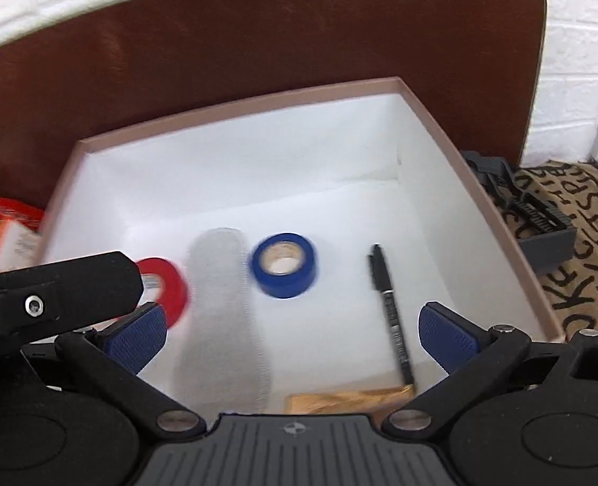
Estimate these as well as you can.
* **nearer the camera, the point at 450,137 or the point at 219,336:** the point at 219,336
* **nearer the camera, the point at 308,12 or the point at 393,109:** the point at 308,12
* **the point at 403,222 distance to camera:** 36 centimetres
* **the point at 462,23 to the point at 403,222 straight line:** 20 centimetres
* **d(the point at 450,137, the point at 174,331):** 33 centimetres
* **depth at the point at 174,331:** 32 centimetres
